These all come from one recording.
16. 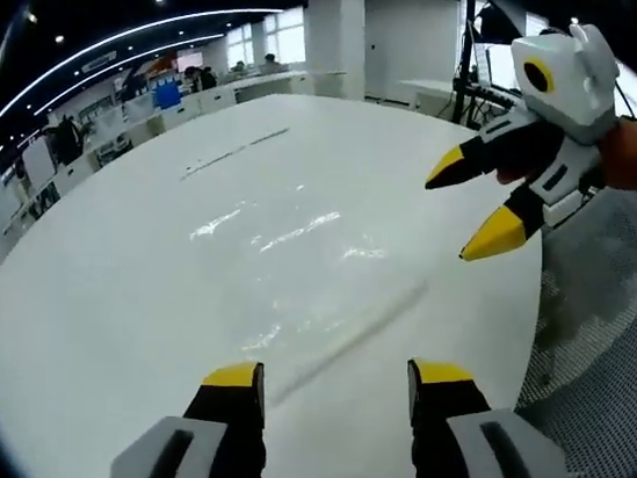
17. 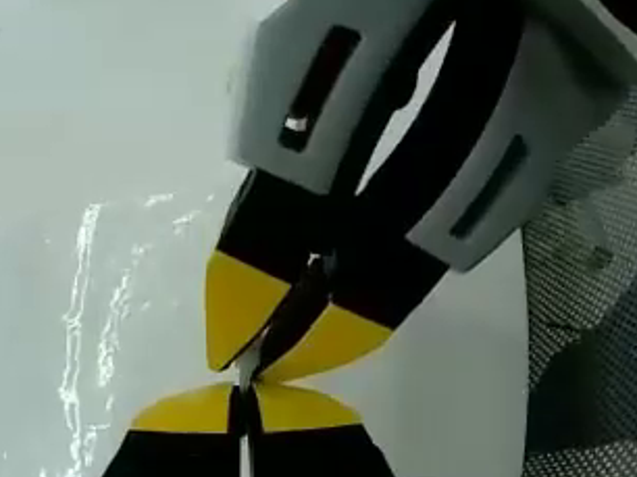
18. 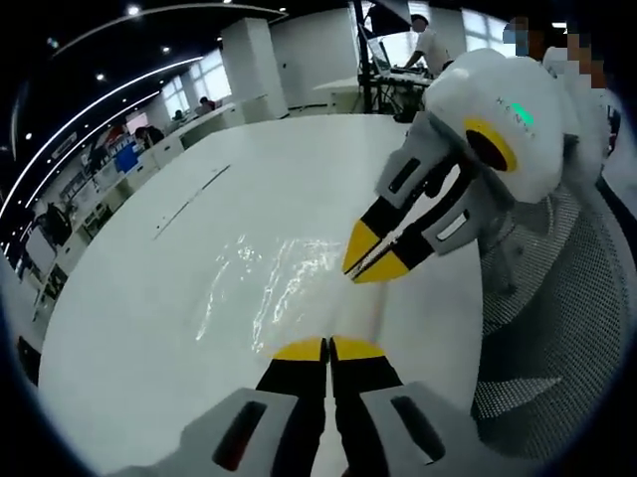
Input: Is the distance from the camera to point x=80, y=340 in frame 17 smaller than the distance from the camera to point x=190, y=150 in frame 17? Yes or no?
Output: Yes
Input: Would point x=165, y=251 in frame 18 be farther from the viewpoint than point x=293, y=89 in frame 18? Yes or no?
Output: No
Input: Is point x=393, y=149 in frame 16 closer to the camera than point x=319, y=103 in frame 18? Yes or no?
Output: Yes
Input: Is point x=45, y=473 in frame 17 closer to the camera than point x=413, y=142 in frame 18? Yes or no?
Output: No
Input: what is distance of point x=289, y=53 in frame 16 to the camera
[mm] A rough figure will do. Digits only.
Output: 3910
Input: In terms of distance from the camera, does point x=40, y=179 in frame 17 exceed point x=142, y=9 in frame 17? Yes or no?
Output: No
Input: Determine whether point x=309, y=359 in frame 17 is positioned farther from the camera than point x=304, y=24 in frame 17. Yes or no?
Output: Yes
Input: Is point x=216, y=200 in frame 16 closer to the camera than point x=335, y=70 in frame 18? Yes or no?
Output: Yes
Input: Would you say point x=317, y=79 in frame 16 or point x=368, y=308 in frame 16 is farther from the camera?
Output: point x=317, y=79 in frame 16
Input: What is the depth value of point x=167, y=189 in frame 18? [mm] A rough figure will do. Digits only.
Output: 558
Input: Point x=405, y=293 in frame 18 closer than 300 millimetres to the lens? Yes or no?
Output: Yes
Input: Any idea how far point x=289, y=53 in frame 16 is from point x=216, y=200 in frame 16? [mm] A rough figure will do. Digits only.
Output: 5152
